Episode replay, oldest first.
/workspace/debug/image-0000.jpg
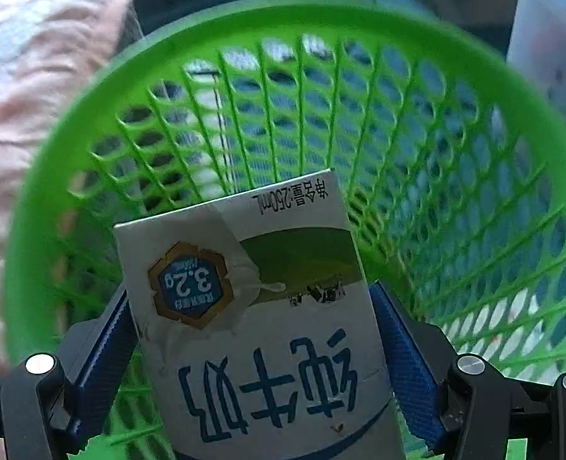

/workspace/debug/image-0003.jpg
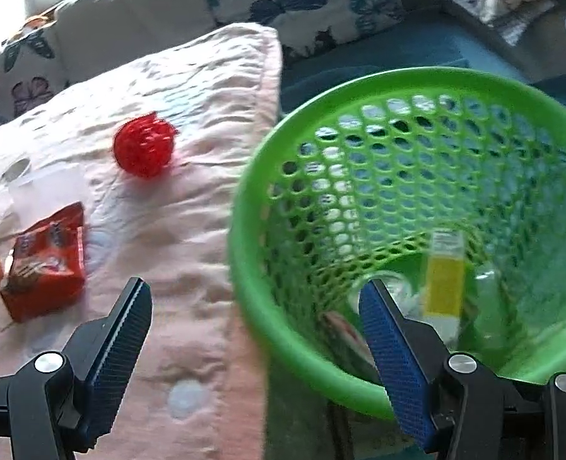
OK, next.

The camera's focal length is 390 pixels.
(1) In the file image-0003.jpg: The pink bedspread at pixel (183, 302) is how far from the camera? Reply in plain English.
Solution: About 229 mm.
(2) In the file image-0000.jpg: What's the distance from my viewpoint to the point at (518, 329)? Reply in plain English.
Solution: Roughly 174 mm.
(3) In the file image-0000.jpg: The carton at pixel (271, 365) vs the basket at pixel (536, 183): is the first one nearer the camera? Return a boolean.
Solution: true
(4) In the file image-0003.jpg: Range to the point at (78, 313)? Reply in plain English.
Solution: Its depth is about 249 mm.
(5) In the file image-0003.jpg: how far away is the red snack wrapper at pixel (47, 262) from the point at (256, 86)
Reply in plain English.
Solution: It comes to 272 mm.
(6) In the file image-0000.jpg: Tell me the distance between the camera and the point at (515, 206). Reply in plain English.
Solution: 188 mm.
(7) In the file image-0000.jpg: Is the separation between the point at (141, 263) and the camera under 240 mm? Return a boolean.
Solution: true
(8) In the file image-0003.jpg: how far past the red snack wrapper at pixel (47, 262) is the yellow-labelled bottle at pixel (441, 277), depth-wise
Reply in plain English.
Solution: 63 mm behind.
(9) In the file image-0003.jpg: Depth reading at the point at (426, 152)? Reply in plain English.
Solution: 344 mm, roughly.
